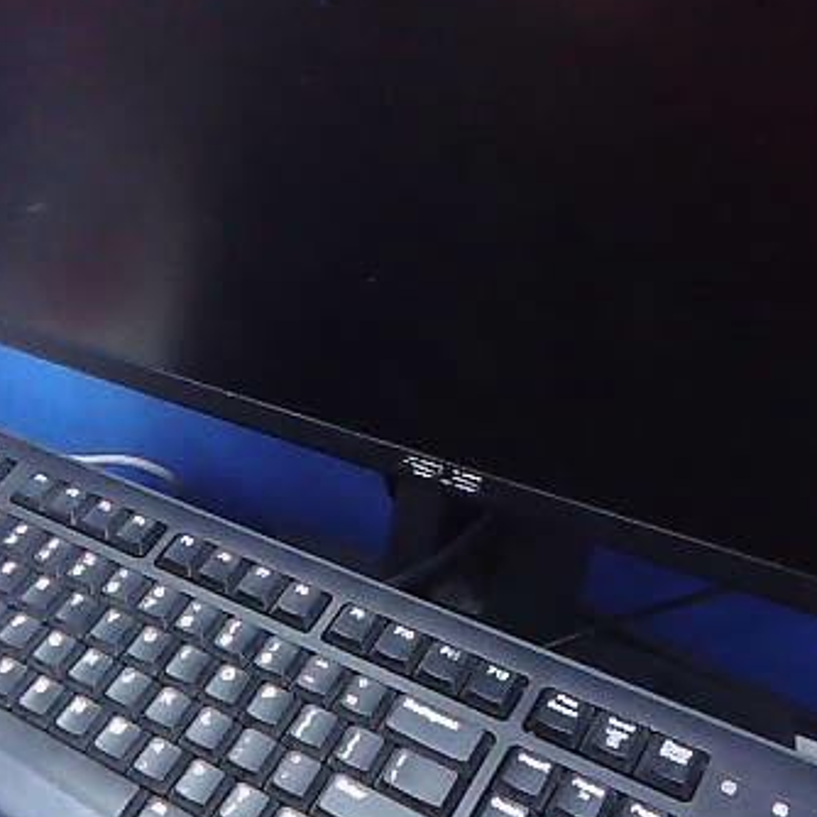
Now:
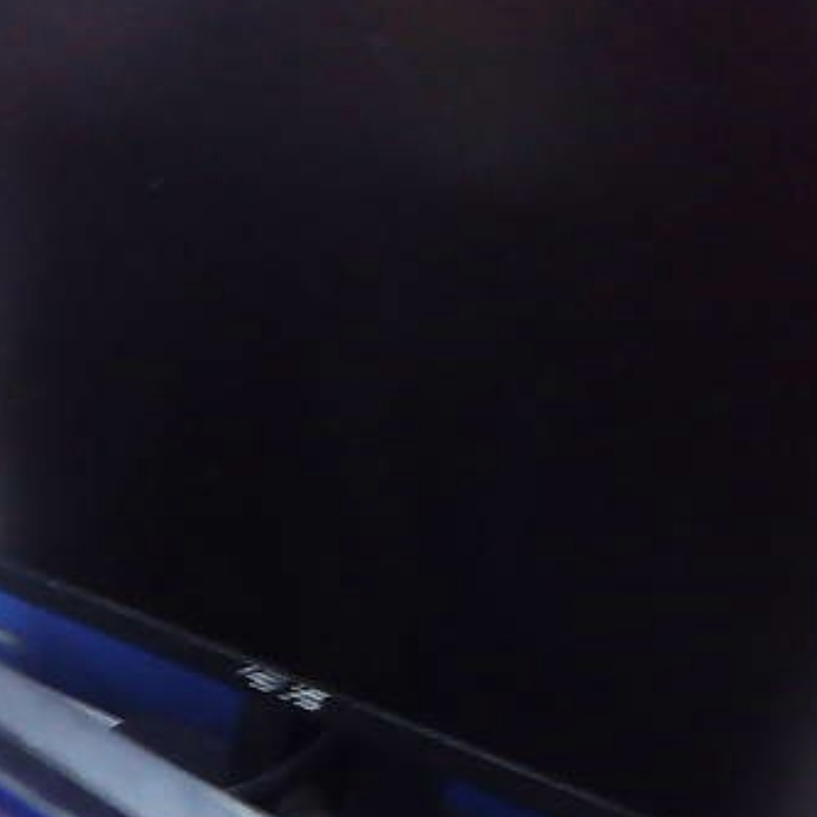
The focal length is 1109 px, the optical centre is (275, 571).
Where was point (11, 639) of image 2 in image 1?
[164, 472]
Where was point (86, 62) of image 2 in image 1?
out of view
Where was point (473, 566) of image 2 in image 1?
[621, 343]
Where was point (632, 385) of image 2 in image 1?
[776, 156]
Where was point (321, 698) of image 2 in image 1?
[479, 479]
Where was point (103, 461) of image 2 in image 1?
[272, 273]
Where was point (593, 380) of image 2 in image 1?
[738, 154]
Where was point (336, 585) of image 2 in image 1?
[491, 373]
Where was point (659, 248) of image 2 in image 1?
[802, 21]
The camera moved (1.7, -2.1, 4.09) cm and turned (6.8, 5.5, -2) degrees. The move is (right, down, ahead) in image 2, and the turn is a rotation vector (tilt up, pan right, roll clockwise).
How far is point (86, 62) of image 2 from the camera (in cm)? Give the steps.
Match in image 1: out of view, so can't triangulate
Estimated depth ≈ 27.5 cm
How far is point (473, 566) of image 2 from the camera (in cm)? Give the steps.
Match in image 1: (621, 343)
Lens distortion: small
With the camera's turn undone = (621, 343) rotated by (-6.8, -5.5, 2) degrees = (508, 491)
Shift in y = 491 - 566 = -75 px
Pixels from centre = 491 - 571 = -80 px
Depth = (focal length × move down - pixels from centre × move ahead) / shift = (1109 × (-2.1) - (-80) × 4.09) / (-75) = (-2328.9 - (-327.2)) / (-75) = -2001.7 / (-75) = 26.7 cm
